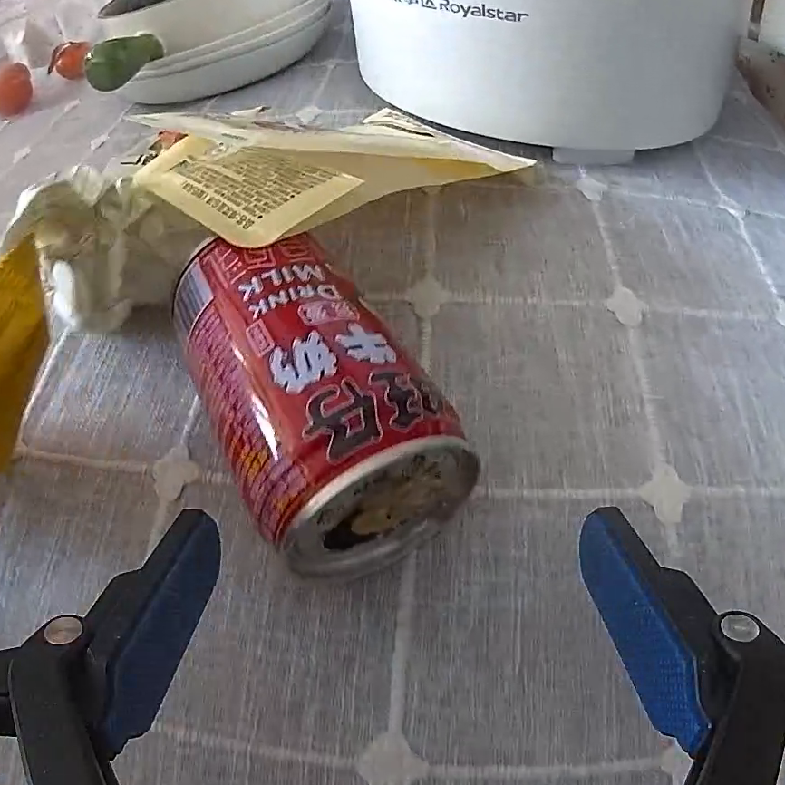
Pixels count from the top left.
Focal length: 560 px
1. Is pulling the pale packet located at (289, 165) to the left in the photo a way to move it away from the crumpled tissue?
no
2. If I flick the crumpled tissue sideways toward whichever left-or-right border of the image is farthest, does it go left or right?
right
